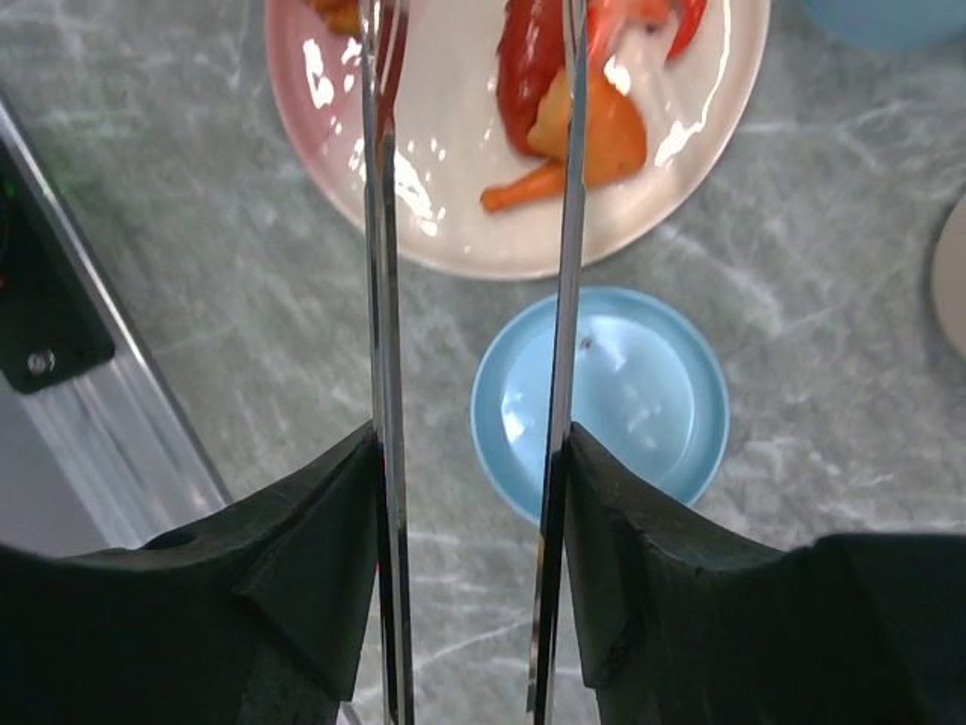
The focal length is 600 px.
Operator: Does reaching the plate seen at (455, 150) mean moving the hand left or right?
Robot: Easy: left.
Operator: How far off is the small blue dish seen at (649, 378) from whoever took this picture?
Robot: 0.279 m from the camera.
Operator: The plate seen at (455, 150) is how far from the camera?
Robot: That's 0.266 m.
Operator: sideways move needed to align with the small blue dish seen at (649, 378)?
Robot: Around 0.078 m right.
